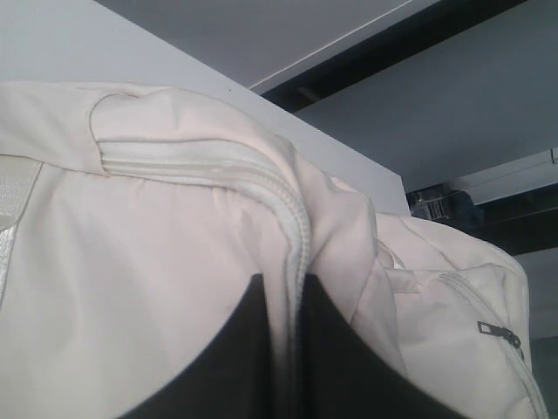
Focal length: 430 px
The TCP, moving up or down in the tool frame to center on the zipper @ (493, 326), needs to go 16.8 centimeters down.
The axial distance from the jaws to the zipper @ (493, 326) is 20.6 centimeters.
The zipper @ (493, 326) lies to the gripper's right.
